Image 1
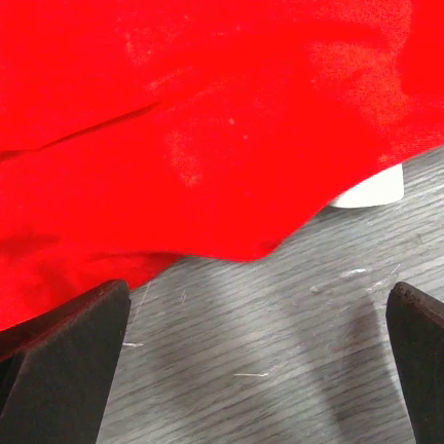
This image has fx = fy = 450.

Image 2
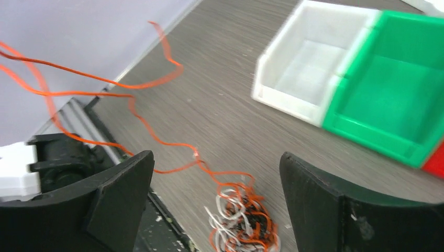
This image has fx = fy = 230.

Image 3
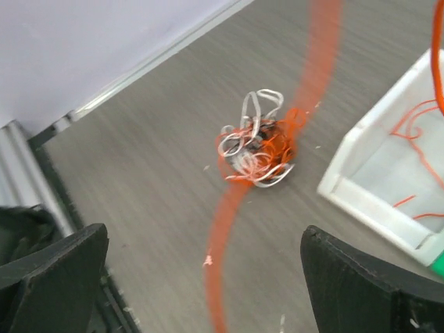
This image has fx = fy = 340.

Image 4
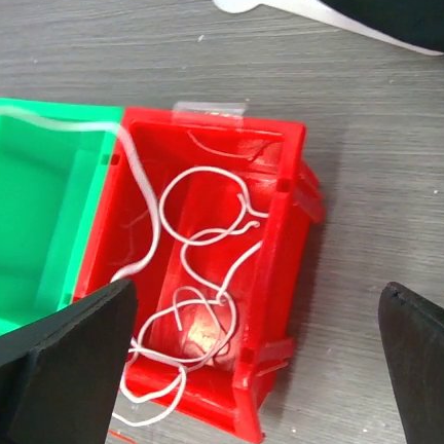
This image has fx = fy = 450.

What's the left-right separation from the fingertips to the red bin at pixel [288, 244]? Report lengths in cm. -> Right 1.8 cm.
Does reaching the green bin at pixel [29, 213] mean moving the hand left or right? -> Left.
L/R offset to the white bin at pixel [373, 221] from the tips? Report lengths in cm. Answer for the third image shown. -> Right 16.0 cm.
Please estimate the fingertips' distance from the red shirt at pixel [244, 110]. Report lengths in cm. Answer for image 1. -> 7.8 cm.
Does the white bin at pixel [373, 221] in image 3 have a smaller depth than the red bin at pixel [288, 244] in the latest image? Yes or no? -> No.
